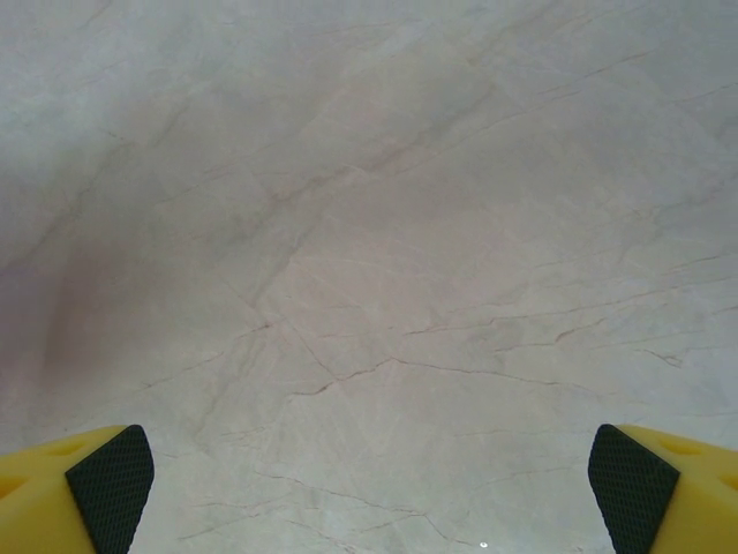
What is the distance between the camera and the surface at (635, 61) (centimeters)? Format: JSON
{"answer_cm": 25}
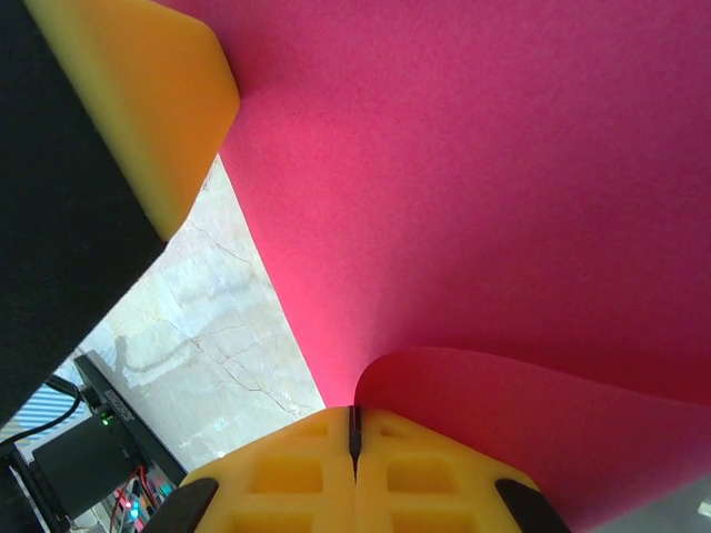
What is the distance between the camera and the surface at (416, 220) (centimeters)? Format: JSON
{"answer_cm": 7}
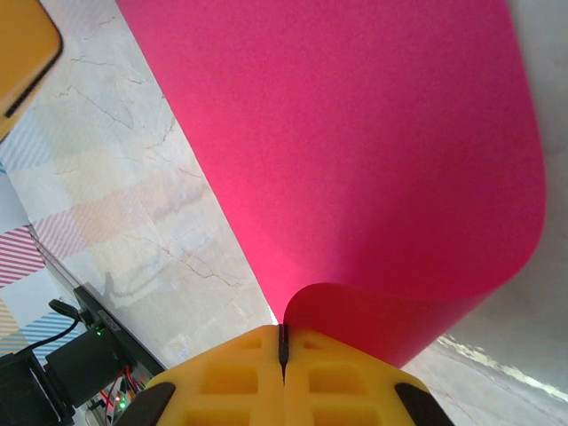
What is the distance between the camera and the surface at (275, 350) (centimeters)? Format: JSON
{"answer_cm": 8}
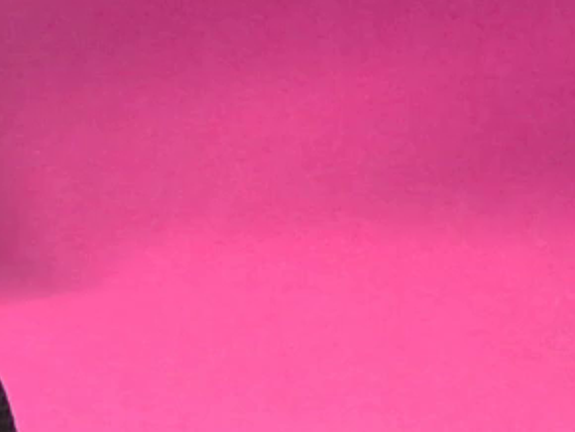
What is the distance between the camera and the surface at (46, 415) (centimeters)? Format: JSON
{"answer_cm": 13}
